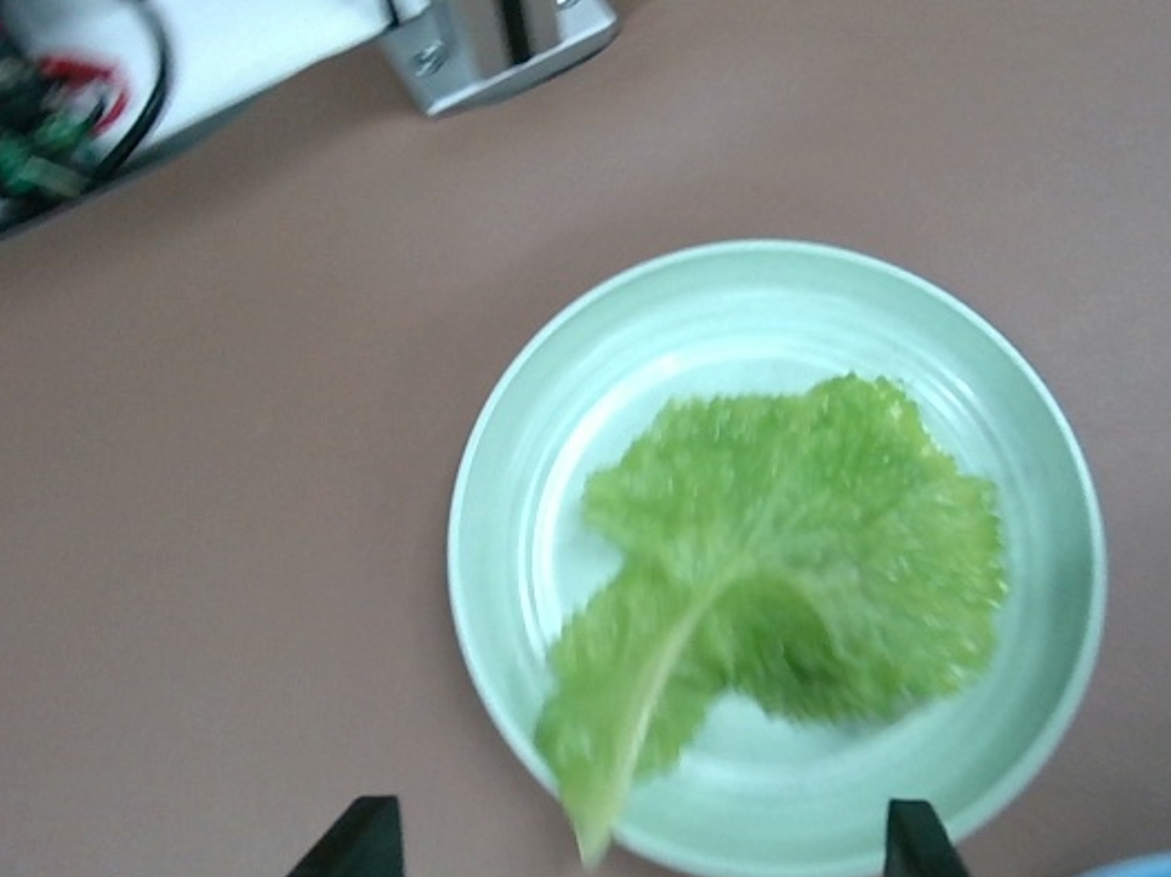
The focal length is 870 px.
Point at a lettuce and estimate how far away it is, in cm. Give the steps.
Location: (811, 555)
Endpoints: (553, 670), (965, 474)
Apparent size = sqrt((965 - 553)^2 + (670 - 474)^2) = 456 px
Actual size ≈ 14.1 cm
Depth = focal length * actual size / apparent size = 870 * 14.1 / 456 = 26.9 cm
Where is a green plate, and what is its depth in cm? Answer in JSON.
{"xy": [771, 804], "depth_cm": 25.3}
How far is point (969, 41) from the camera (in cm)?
34.0
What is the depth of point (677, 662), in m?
0.26
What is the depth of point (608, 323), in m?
0.28
